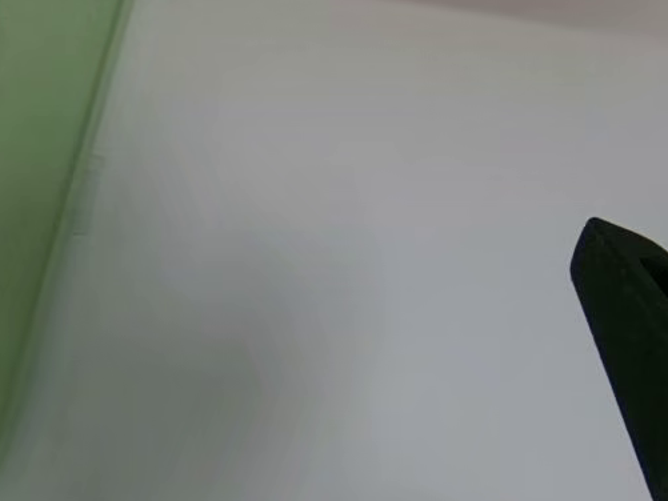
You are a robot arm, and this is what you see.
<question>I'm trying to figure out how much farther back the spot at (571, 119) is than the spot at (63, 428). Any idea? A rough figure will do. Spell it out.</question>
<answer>six centimetres</answer>
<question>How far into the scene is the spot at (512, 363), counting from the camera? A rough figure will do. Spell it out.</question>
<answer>thirty centimetres</answer>
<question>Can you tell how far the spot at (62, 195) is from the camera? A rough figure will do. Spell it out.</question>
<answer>thirty centimetres</answer>
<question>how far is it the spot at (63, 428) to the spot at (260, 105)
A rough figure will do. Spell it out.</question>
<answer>fourteen centimetres</answer>
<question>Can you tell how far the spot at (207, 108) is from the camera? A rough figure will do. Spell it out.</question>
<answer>thirty-two centimetres</answer>
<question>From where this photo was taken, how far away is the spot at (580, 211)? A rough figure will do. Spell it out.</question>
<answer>thirty-two centimetres</answer>
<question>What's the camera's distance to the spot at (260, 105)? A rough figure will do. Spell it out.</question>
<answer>thirty-two centimetres</answer>
